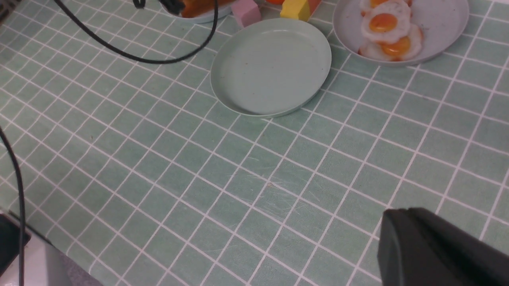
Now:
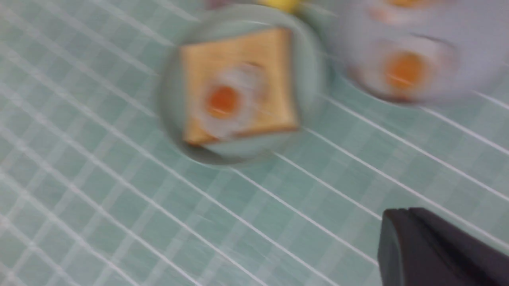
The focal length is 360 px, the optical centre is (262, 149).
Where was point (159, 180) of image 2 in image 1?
[216, 138]
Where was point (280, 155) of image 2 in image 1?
[307, 110]
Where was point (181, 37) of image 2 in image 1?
[231, 45]
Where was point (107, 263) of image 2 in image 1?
[177, 198]
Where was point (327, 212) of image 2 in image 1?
[347, 143]
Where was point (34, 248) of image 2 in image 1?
[119, 196]
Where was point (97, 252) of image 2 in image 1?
[169, 192]
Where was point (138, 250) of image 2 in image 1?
[201, 187]
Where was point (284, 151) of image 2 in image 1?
[311, 107]
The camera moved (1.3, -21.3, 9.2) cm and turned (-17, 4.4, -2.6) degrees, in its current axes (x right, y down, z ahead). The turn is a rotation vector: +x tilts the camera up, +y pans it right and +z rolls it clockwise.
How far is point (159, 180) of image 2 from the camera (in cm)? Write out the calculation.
In image 1: (216, 138)
Lens distortion: small
With the camera's turn undone = (216, 138) rotated by (17, -4.4, 2.6) degrees = (187, 23)
Disparity in y = 23 - 180 = -157 px
Pixels from centre = 23 - 149 = -126 px
Depth = (focal length * move down - pixels from centre * move ahead) / disparity = (360 * (-21.3) - (-126) * 9.2) / (-157) = (-7668 - (-1159.2)) / (-157) = -6508.8 / (-157) = 41.5 cm
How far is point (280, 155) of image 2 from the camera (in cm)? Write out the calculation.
In image 1: (307, 110)
Lens distortion: small
With the camera's turn undone = (307, 110) rotated by (17, -4.4, 2.6) degrees = (286, -3)
Disparity in y = -3 - 155 = -158 px
Pixels from centre = -3 - 149 = -152 px
Depth = (focal length * move down - pixels from centre * move ahead) / disparity = (360 * (-21.3) - (-152) * 9.2) / (-158) = (-7668 - (-1398.4)) / (-158) = -6269.6 / (-158) = 39.7 cm
